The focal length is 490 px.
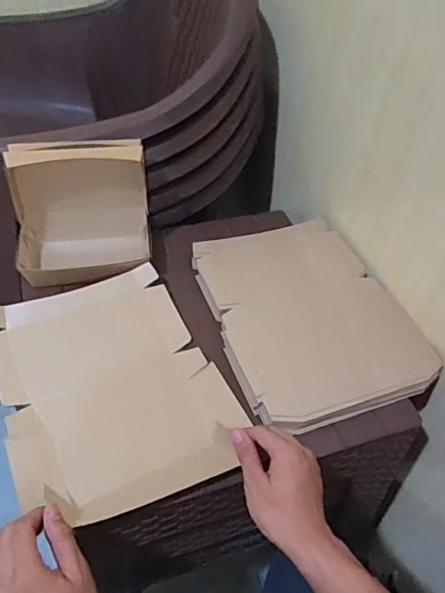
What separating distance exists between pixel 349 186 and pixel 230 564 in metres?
0.85

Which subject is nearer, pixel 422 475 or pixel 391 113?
pixel 391 113

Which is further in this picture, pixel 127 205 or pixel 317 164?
pixel 317 164

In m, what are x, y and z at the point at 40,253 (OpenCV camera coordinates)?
(-0.277, -0.065, 0.761)

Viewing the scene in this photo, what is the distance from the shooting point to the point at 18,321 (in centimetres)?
64.9

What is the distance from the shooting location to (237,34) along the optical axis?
75.9 centimetres

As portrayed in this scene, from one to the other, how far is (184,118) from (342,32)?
257mm

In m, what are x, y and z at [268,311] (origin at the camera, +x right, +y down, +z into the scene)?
(0.064, 0.021, 0.679)

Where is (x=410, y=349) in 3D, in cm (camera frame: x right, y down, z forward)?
(24.9, 7.0, 64.9)

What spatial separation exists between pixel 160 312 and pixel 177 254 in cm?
12.4

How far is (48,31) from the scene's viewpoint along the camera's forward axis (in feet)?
3.58

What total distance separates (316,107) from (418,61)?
0.24 meters

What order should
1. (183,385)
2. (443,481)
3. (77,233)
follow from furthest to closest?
1. (77,233)
2. (443,481)
3. (183,385)

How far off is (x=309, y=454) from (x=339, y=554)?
9.1 cm

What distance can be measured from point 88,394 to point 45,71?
0.85 m

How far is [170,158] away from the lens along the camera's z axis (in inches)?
31.12

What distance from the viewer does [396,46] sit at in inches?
24.30

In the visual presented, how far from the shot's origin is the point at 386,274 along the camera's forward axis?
0.72 meters

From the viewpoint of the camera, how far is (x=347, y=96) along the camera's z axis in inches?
28.59

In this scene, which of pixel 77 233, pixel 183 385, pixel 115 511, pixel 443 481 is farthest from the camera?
pixel 77 233

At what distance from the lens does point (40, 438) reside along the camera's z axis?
0.56 m

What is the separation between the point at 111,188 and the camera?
747 mm
